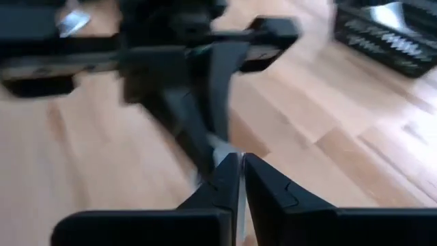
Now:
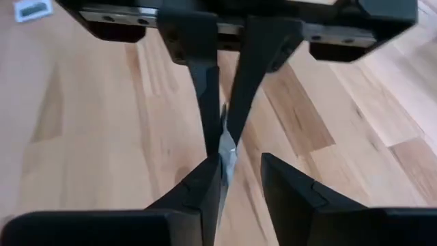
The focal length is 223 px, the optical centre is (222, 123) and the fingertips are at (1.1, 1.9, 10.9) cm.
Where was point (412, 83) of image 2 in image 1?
[321, 82]
